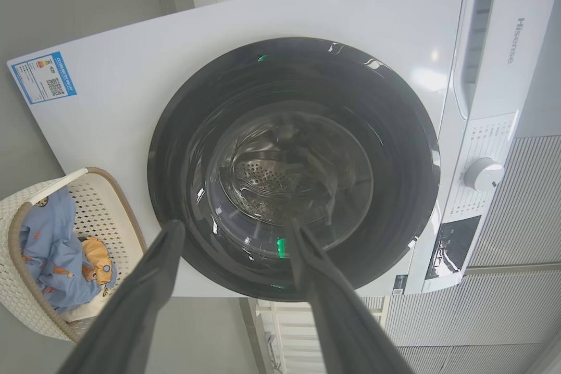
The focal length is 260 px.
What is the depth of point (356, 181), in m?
0.446
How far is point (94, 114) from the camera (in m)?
0.423
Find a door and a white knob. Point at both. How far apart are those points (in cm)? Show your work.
Door: pixel (179, 154), depth ≈ 40.1 cm
White knob: pixel (481, 174), depth ≈ 40.3 cm
Difference in the image plane ≈ 48.2 cm
Depth difference = 40.3 − 40.1 = 0.2 cm
Total distance = √(difference in the image plane² + depth difference²) = √(48.2² + 0.2²) = 48.2 cm
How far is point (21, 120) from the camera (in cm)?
43.2
